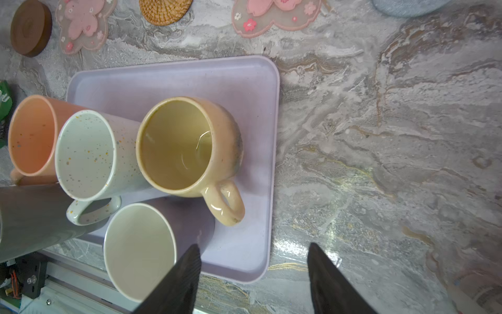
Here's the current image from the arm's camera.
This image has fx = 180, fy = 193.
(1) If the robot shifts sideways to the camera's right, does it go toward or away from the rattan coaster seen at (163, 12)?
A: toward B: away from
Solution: B: away from
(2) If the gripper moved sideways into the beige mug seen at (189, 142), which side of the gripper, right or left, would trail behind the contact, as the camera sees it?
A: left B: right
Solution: B: right
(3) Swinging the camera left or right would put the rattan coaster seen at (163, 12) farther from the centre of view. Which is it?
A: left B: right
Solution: B: right
